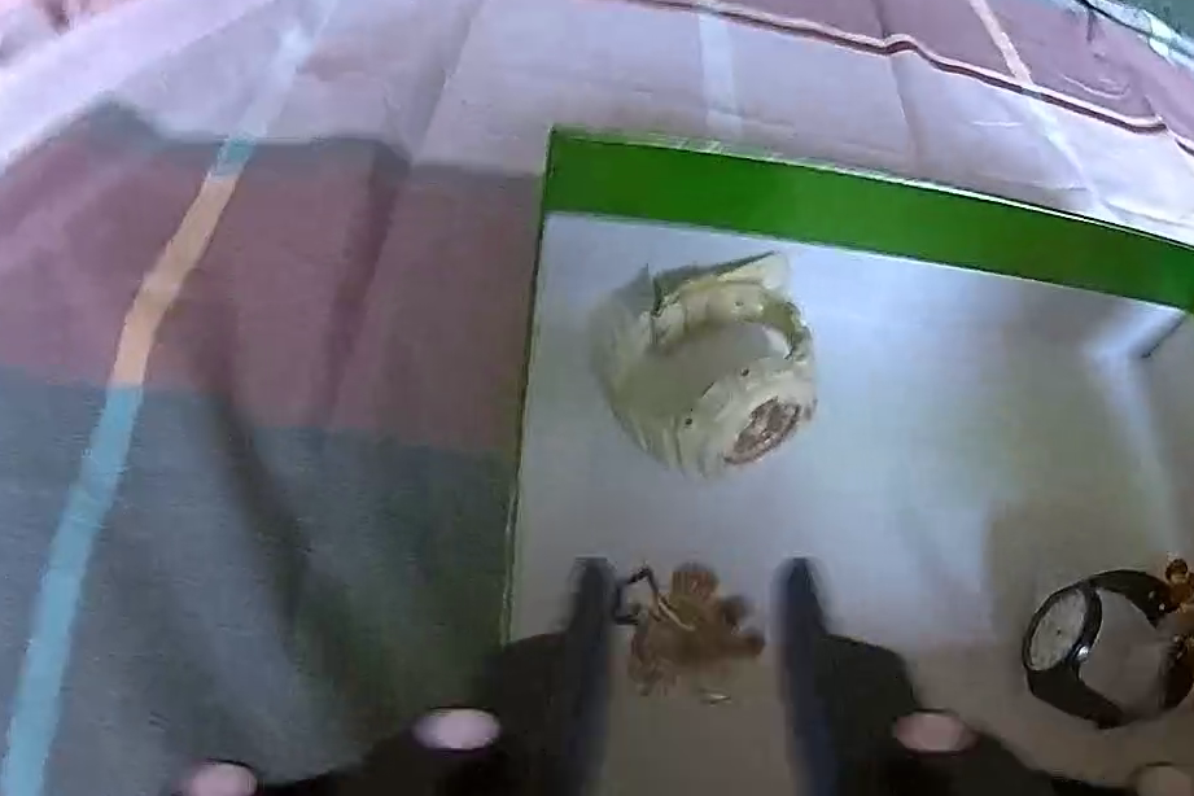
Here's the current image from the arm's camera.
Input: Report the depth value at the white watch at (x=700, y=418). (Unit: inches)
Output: around 8.8 in
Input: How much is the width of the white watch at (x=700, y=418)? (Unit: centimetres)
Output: around 6.4 cm
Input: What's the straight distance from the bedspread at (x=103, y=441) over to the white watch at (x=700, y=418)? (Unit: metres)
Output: around 0.192 m
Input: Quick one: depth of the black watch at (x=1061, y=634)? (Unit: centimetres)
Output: around 21.9 cm
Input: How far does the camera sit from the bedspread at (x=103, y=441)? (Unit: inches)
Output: around 8.1 in
